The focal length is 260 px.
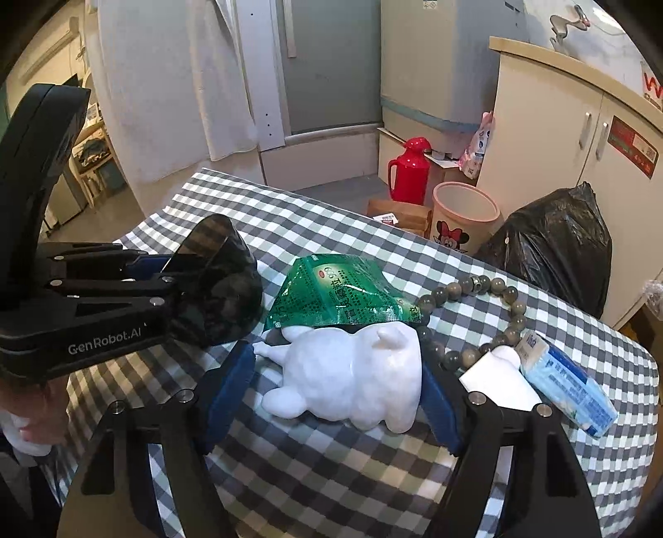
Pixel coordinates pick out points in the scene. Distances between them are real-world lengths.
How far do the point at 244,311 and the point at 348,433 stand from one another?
0.282 ft

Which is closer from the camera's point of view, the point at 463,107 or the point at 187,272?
the point at 187,272

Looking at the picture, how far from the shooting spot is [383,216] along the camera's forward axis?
65.1 centimetres

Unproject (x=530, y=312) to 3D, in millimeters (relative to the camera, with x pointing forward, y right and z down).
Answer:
(140, 140, 24)

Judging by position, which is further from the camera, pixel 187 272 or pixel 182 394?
pixel 187 272

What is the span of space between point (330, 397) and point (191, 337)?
8.7cm

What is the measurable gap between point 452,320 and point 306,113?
1124 millimetres

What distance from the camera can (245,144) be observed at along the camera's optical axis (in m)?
0.906

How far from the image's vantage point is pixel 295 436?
106 mm

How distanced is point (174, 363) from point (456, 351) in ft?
0.561

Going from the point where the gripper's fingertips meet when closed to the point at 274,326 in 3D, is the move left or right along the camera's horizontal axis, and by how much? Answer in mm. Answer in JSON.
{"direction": "left", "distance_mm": 31}

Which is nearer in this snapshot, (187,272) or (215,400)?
(215,400)

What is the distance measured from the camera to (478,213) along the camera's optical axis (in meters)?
0.749

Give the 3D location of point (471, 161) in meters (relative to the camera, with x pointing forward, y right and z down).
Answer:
(0.727, 0.486, -0.406)

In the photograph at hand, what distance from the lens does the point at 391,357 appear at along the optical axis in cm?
9.4

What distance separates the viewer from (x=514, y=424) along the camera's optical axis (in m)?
0.058

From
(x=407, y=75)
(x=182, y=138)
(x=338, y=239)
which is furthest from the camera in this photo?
(x=182, y=138)

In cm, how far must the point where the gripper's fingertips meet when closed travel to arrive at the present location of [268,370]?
3.8

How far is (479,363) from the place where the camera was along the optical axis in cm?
9.5

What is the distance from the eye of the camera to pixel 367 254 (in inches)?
7.33

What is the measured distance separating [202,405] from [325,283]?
0.082 metres

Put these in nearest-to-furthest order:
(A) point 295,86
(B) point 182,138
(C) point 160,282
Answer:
(C) point 160,282 < (B) point 182,138 < (A) point 295,86

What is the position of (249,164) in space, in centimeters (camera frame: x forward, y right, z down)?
(100.6, -35.9, -50.0)

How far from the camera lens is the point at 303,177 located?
3.883 ft

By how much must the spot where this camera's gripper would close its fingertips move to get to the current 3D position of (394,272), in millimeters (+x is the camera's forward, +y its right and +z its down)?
(45, 42, -40)

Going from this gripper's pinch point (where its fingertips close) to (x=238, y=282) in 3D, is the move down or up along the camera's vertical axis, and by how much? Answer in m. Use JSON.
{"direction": "up", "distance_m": 0.034}

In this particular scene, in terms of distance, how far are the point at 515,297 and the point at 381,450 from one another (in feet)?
0.435
